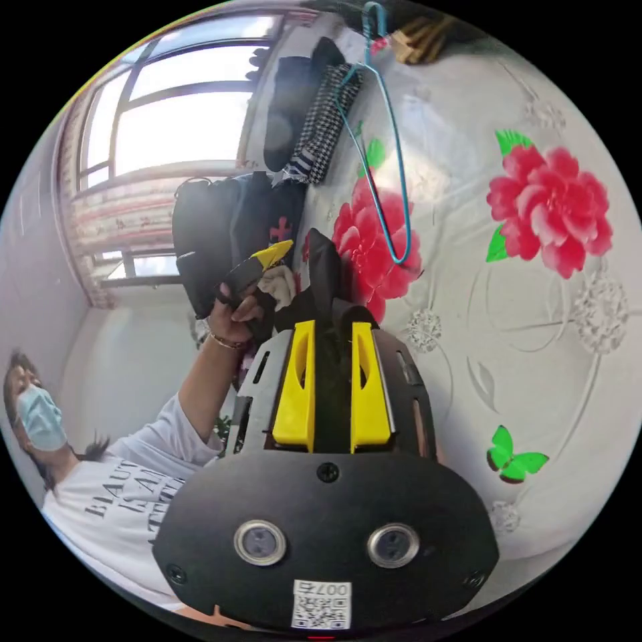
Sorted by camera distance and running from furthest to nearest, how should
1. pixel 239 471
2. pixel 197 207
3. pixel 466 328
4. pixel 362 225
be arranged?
pixel 197 207
pixel 362 225
pixel 466 328
pixel 239 471

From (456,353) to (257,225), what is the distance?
54.1 cm

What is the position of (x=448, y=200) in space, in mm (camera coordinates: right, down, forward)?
(82, -84, 91)

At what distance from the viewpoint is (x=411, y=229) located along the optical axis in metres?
0.126

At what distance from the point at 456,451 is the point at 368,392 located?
0.267 ft

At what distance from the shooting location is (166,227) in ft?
3.644

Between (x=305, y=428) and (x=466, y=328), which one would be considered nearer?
(x=305, y=428)

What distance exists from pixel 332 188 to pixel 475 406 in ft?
1.152

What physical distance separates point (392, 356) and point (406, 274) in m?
0.079

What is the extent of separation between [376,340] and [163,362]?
1.867 metres

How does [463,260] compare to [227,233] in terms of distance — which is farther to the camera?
[227,233]

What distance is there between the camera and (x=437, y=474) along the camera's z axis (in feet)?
0.133

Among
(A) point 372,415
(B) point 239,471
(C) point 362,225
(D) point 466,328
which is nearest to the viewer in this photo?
(B) point 239,471

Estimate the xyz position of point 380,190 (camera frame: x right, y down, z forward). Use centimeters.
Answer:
(5.8, -14.1, 15.7)

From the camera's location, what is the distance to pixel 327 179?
298 millimetres

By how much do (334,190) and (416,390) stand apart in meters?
0.324

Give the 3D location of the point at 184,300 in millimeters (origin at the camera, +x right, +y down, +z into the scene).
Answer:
(-1468, -305, 1669)

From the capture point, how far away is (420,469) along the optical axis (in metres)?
0.043

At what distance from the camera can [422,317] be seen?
12.2 centimetres

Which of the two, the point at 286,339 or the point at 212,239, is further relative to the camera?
the point at 212,239

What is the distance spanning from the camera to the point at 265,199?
0.426 metres

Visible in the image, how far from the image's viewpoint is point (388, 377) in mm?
78

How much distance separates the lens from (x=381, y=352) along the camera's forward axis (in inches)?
3.59
